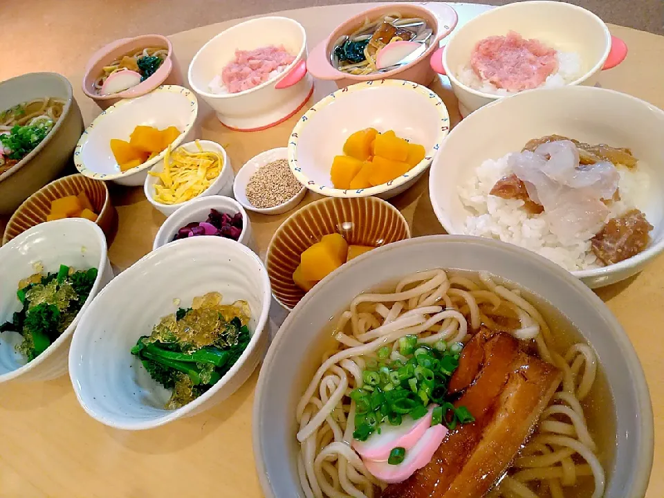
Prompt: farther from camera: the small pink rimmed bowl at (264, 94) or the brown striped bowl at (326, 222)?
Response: The small pink rimmed bowl.

